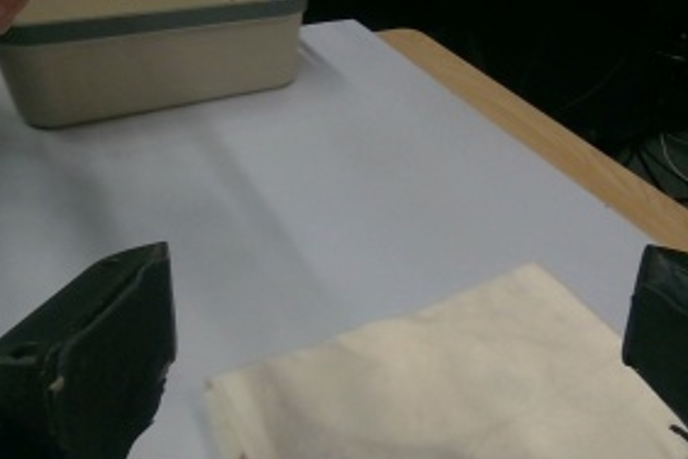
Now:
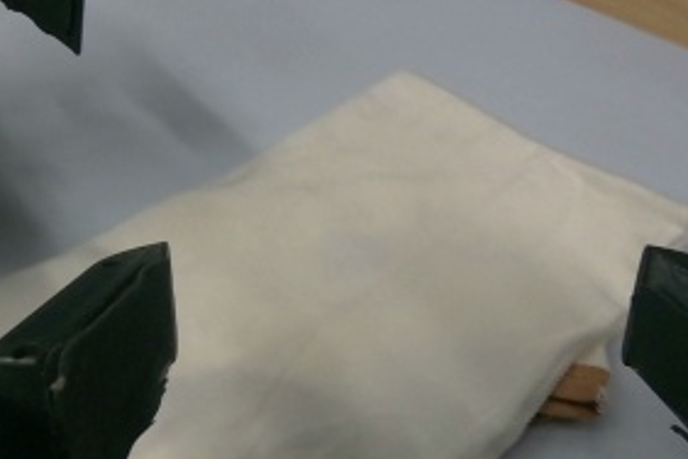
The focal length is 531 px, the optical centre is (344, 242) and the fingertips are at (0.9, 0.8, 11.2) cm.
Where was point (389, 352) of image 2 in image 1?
[534, 457]
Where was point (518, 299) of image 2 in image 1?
[611, 441]
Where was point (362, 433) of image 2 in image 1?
out of view
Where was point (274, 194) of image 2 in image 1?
[455, 334]
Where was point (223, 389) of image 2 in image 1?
[439, 458]
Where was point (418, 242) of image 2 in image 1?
[548, 390]
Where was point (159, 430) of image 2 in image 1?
out of view
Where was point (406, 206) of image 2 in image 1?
[540, 363]
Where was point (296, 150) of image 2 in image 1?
[466, 305]
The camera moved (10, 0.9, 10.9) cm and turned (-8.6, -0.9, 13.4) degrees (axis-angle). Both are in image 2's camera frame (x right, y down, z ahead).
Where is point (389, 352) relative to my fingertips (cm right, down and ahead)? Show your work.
Same point in image 1: (534, 457)
Lens distortion: small
Corrected for the turn = (534, 457) rotated by (8.6, 0.9, -13.4) degrees = (570, 323)
Shift in x = 570 - 389 = 181 px
Pixels from centre = 570 - 344 = 226 px
Depth = (focal length · move right - pixels from centre · move ahead) / shift = (531 · 10 - 226 · 10.9) / 181 = (5310 - 2463.4) / 181 = 2846.6 / 181 = 15.7 cm
Right of the camera = (x - centre x) · depth / focal length = (389 - 344) · 15.7 / 531 = 1.3 cm
Down from the camera = (y - centre y) · depth / focal length = (352 - 242) · 15.7 / 531 = 3.3 cm
From the fingertips = (right, down, depth) - fingertips = (1.3, 3.3, 15.7) - (0.9, 0.8, 11.2) = (0.4, 2.5, 4.5) cm
Between the fingers? no
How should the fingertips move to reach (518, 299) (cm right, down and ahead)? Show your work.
Same point in image 1: (611, 441)
Lens distortion: small
Corrected for the turn = (611, 441) rotated by (8.6, 0.9, -13.4) degrees = (641, 291)
Shift in x = 641 - 518 = 123 px
Pixels from centre = 641 - 344 = 297 px
Depth = (focal length · move right - pixels from centre · move ahead) / shift = (531 · 10 - 297 · 10.9) / 123 = (5310 - 3237.3) / 123 = 2072.7 / 123 = 16.9 cm
Right of the camera = (x - centre x) · depth / focal length = (518 - 344) · 16.9 / 531 = 5.5 cm
Down from the camera = (y - centre y) · depth / focal length = (299 - 242) · 16.9 / 531 = 1.8 cm
From the fingertips = (right, down, depth) - fingertips = (5.5, 1.8, 16.9) - (0.9, 0.8, 11.2) = (4.6, 1.0, 5.7) cm
Between the fingers? no
